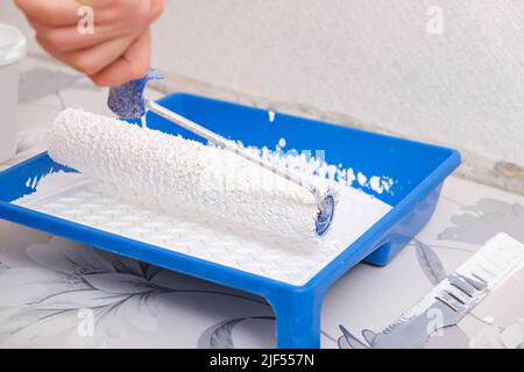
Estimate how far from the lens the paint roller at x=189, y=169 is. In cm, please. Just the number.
98.4
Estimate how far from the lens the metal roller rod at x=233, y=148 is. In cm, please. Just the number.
98.5
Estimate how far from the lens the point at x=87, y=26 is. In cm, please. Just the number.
81.0
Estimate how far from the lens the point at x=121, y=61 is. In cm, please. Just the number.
85.9
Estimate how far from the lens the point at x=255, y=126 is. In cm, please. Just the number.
117.2
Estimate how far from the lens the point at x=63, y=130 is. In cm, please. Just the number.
103.3
